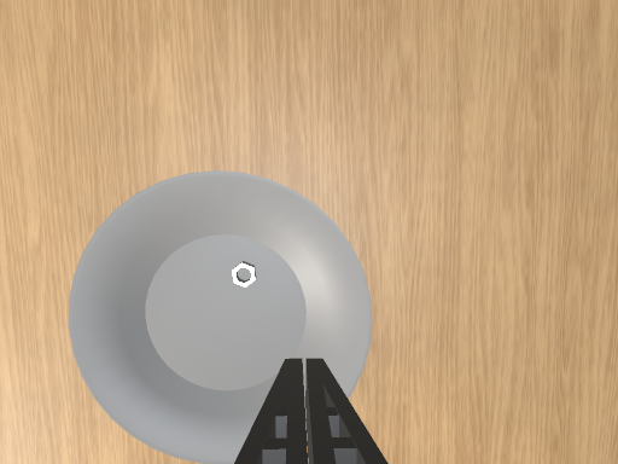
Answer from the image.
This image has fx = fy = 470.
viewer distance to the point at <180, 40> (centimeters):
27
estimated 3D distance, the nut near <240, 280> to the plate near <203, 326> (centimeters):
4
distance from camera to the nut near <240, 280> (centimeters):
28
